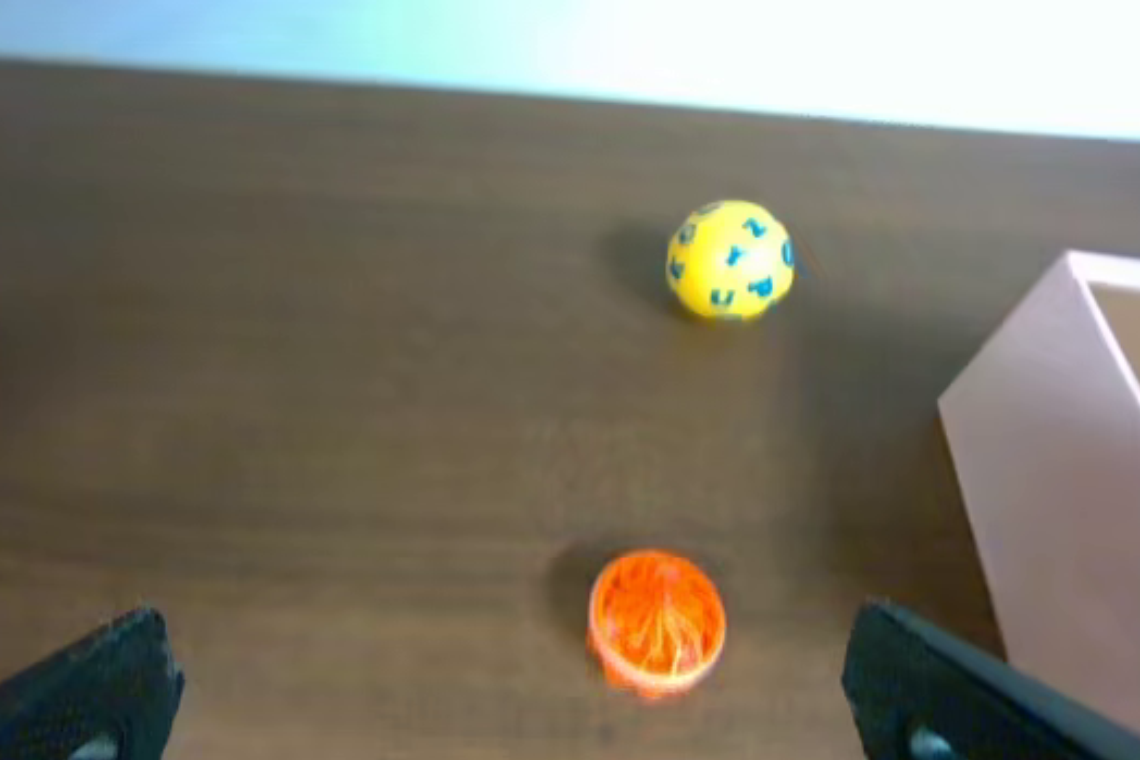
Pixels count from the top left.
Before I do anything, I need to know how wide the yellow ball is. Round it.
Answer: ~6 centimetres
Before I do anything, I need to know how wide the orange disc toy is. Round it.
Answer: ~5 centimetres
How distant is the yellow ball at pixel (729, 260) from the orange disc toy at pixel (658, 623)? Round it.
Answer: ~19 centimetres
